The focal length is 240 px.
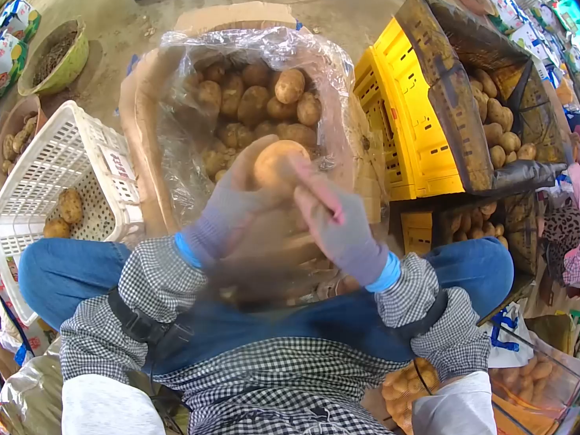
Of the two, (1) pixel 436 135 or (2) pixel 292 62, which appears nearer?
(1) pixel 436 135

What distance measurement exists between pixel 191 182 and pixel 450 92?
54.2 cm

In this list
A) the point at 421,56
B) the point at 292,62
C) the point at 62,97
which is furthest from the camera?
the point at 62,97

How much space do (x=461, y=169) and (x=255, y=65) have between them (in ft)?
1.72

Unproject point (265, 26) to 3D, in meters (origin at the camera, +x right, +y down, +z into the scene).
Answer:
(-0.043, -0.405, 0.394)

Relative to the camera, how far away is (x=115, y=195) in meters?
0.36

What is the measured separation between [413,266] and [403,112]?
0.38 meters

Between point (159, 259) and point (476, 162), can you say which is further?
point (476, 162)

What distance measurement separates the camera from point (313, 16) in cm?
70.8

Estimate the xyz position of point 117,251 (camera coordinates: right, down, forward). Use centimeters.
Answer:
(-25.4, 5.2, 29.1)

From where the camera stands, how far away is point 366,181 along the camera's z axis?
47.4 cm

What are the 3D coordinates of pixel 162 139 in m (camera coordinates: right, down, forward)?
(-0.261, -0.163, 0.434)

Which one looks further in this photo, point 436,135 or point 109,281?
point 436,135

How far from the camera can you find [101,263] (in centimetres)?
25.8

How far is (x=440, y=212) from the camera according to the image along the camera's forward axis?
53.1 centimetres

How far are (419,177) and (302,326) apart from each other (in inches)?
15.28

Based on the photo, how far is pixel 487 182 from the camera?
0.922ft

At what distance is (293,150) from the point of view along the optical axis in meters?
0.26

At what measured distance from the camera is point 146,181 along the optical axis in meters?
0.44

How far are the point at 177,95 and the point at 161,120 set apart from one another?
0.211 ft

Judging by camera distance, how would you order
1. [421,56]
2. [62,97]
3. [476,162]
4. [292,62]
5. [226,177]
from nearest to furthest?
[226,177] < [476,162] < [421,56] < [292,62] < [62,97]

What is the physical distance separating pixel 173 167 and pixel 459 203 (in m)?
0.65

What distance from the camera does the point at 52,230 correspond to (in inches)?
19.51
